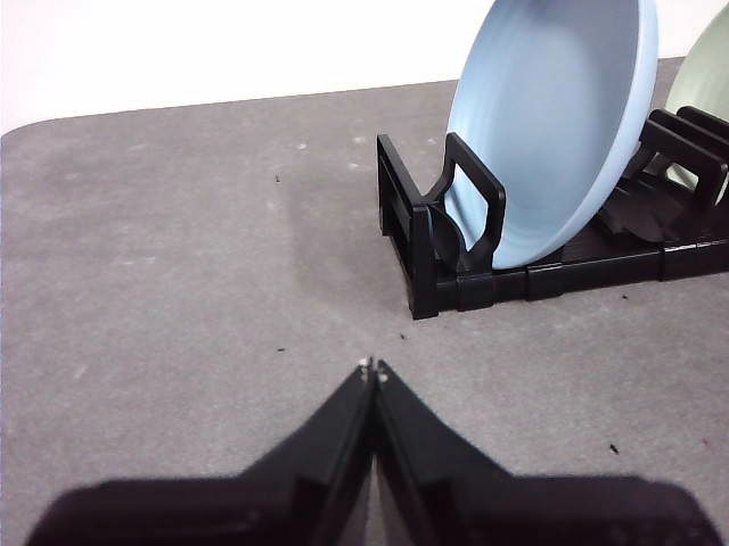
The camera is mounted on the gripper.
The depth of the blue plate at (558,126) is 32 centimetres.
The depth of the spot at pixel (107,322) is 34 centimetres.
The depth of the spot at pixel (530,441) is 25 centimetres.
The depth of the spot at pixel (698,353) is 29 centimetres.
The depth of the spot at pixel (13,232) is 45 centimetres.
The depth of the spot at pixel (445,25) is 74 centimetres.
